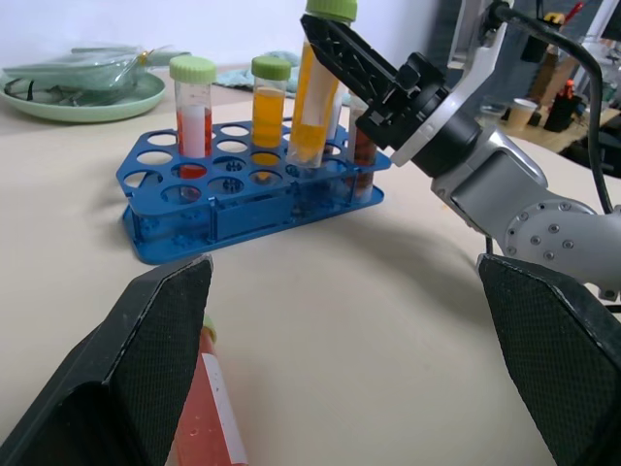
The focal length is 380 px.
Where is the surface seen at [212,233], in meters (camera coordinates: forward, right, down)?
(0.292, -0.075, 0.000)

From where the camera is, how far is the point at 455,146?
24.2 centimetres

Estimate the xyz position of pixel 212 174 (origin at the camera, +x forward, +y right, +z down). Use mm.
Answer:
(306, -78, -48)

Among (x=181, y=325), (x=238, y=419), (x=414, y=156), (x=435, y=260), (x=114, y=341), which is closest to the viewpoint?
(x=114, y=341)

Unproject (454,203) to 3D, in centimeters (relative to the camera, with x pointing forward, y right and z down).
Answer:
(25.9, 9.8, -2.1)

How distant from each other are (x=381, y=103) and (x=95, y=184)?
0.900ft

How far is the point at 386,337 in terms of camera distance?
248 mm

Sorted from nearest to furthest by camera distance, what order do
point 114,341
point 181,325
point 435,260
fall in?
point 114,341, point 181,325, point 435,260

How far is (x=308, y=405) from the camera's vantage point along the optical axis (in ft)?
0.663

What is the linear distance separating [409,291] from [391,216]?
108 millimetres

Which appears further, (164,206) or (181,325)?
(164,206)

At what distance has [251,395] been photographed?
0.202 meters

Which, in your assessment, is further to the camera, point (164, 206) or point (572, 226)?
point (164, 206)

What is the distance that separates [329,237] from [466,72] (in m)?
0.165

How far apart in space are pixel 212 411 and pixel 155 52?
47.9 centimetres

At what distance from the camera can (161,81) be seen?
0.536 meters

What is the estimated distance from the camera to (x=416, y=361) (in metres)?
0.235

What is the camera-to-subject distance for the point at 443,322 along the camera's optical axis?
0.265m

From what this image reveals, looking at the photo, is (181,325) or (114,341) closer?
(114,341)

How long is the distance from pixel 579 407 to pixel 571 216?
0.184 meters

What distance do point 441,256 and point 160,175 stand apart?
241mm

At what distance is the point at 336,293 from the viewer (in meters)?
0.276

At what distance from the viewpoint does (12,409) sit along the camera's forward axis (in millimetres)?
182
